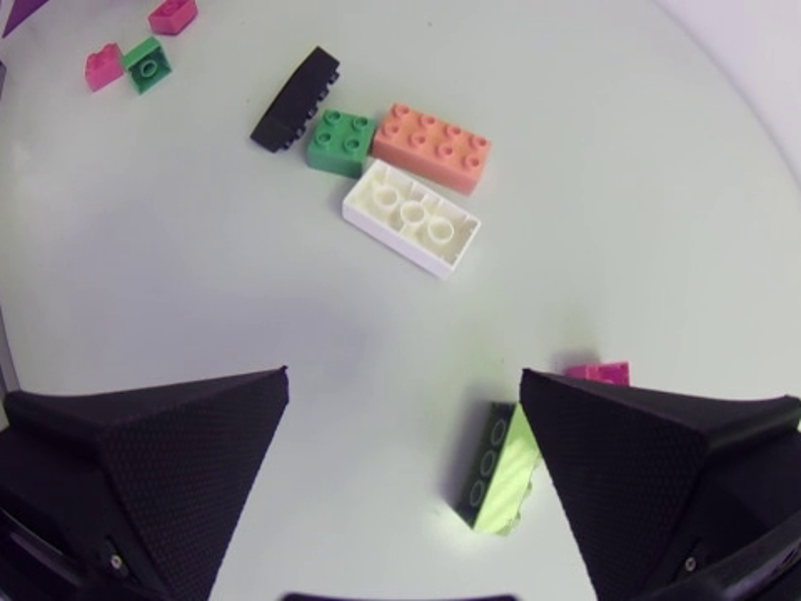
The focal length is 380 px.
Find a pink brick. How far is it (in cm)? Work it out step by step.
Pixel: (433, 149)
Edges: (378, 126), (483, 169)
Size in the image = sqrt((483 - 378)^2 + (169 - 126)^2) = 113 px
Real size: about 6.2 cm
Distance = focal length * real size / size in the image = 380 * 6.2 / 113 = 20.8 cm
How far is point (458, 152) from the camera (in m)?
0.203
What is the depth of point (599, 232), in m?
0.227
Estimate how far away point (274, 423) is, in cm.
10.0
